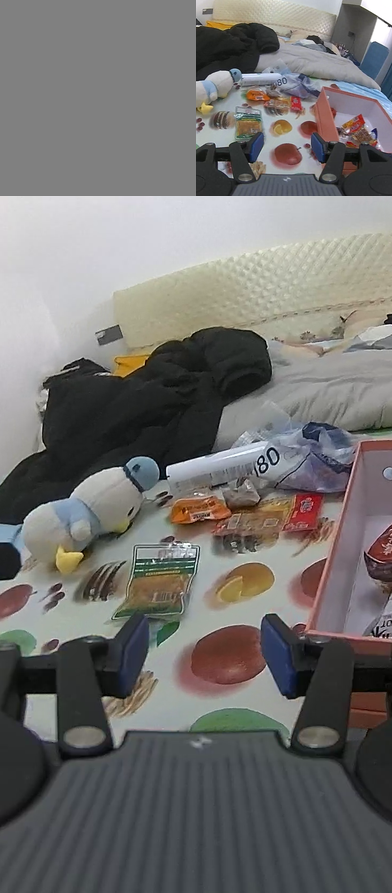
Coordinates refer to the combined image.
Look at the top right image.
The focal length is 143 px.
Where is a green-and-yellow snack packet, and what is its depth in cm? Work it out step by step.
Position in the image: (248, 122)
Endpoints: (234, 122), (262, 122)
Size in the image = 262 - 234 = 28 px
Actual size ≈ 10.0 cm
Depth = focal length * actual size / size in the image = 143 * 10.0 / 28 = 51.1 cm
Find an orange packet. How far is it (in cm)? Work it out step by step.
Position in the image: (256, 95)
Endpoints: (246, 94), (269, 96)
Size in the image = sqrt((269 - 246)^2 + (96 - 94)^2) = 23 px
Actual size ≈ 10.0 cm
Depth = focal length * actual size / size in the image = 143 * 10.0 / 23 = 62.2 cm
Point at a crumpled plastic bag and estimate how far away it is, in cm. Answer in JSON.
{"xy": [299, 85], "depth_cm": 65.2}
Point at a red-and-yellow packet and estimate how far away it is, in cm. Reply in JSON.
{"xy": [286, 103], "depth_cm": 62.5}
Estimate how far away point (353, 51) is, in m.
2.021
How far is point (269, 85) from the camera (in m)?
0.722
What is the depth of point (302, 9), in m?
1.708
